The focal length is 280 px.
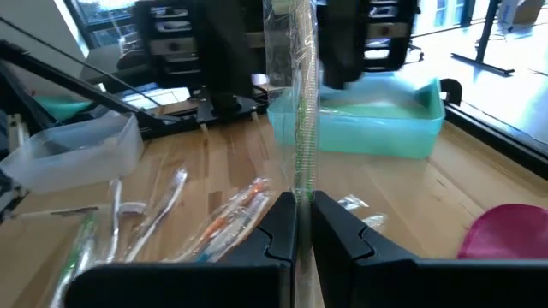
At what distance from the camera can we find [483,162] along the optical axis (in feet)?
1.216

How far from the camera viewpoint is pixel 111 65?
0.886 m

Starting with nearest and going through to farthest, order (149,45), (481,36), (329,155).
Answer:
(149,45)
(329,155)
(481,36)

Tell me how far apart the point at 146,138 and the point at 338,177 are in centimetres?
40.2

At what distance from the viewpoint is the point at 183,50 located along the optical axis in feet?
0.608

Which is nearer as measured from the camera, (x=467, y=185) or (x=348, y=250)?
(x=348, y=250)

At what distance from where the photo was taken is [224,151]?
49.0 cm

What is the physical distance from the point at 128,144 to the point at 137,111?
92 mm

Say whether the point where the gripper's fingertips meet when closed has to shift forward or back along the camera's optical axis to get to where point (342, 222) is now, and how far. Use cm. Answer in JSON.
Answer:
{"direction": "back", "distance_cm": 3.3}

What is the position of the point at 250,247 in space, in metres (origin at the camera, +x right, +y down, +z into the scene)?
(-0.007, 0.022, 0.063)

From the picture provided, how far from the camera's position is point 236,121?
1.905 ft

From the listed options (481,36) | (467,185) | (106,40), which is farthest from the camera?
(106,40)

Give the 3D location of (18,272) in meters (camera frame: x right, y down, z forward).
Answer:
(-0.312, 0.142, 0.328)

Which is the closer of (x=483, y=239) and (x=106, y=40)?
(x=483, y=239)

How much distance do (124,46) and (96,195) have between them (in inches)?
33.11

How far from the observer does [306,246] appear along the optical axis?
0.092 meters

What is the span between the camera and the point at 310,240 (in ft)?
0.306

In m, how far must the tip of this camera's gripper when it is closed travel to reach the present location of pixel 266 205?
0.258

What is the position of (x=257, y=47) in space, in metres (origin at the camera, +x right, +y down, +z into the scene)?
(-0.015, -0.072, 0.188)

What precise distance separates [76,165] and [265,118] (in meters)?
0.340

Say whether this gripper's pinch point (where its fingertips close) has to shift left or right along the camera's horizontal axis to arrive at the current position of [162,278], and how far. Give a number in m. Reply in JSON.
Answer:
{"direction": "left", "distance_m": 0.025}

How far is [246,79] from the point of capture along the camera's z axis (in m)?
0.136

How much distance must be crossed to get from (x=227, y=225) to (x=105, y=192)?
0.236 metres

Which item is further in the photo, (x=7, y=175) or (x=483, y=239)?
(x=7, y=175)

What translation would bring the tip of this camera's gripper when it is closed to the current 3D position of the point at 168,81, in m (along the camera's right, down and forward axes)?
(-0.091, -0.070, 0.090)

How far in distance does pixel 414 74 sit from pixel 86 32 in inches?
136.05

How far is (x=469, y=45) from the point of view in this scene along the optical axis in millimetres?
3115
